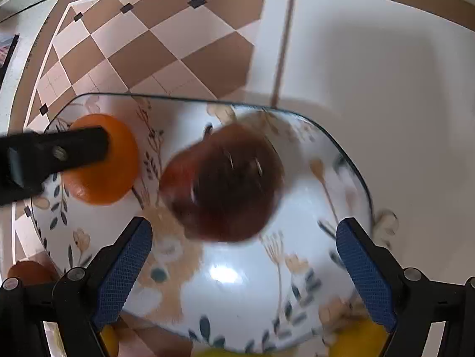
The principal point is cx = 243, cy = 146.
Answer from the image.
**Question:** What is the position of the apple in centimeters, measured from the camera along the axes x right, y down, z forward?
**Answer:** (-0.8, 1.5, 10.9)

